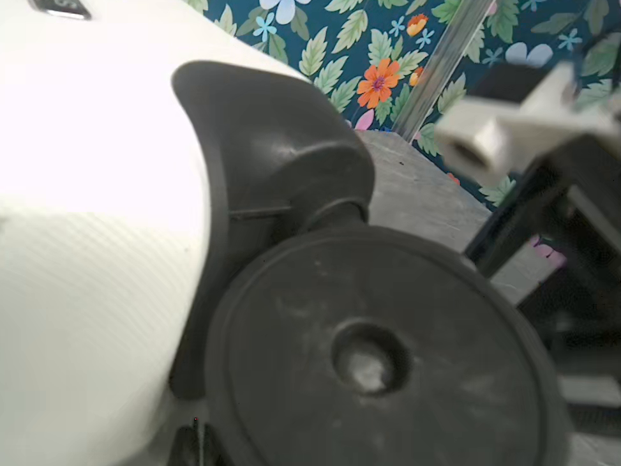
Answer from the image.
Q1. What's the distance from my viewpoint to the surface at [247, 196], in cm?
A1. 10.1 cm

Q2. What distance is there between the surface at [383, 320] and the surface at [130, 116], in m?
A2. 0.065 m

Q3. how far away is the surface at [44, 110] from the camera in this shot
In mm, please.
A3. 69 mm

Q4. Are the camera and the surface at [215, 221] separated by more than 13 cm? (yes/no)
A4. no

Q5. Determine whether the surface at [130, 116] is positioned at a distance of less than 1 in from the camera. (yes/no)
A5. no

